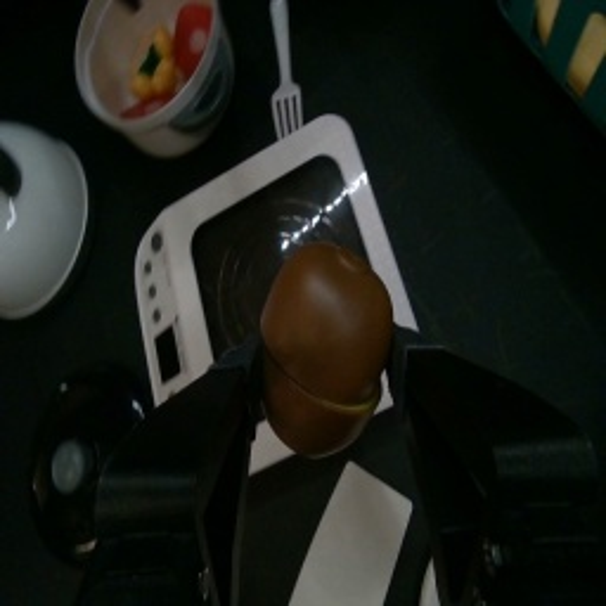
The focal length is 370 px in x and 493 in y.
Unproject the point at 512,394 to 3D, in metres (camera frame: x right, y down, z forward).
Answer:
(0.049, 0.017, 0.088)

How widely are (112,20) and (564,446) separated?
354mm

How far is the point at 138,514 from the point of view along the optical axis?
0.229ft

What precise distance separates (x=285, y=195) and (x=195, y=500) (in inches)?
8.79

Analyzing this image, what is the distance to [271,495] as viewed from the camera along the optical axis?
24.4 cm

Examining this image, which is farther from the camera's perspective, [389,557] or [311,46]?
[311,46]

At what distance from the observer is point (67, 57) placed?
359 mm

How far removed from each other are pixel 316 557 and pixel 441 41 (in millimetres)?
296

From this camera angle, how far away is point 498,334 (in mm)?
241

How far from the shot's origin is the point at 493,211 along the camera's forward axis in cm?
25.6

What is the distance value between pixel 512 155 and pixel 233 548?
26.5cm

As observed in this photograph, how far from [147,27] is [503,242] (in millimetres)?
304

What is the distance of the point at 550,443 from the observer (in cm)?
7.2

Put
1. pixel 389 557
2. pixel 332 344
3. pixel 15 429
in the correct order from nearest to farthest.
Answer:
pixel 332 344 < pixel 389 557 < pixel 15 429

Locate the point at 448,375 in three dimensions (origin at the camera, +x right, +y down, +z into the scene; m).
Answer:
(0.039, 0.015, 0.100)

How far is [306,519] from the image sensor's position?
238mm

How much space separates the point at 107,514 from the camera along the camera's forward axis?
2.75 inches

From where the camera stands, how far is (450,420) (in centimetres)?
9.0

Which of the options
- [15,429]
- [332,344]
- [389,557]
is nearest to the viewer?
[332,344]

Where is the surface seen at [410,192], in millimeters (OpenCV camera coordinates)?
(76, -59, 268)

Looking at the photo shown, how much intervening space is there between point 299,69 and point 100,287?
0.691 ft

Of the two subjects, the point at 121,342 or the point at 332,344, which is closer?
the point at 332,344

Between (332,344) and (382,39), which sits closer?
(332,344)
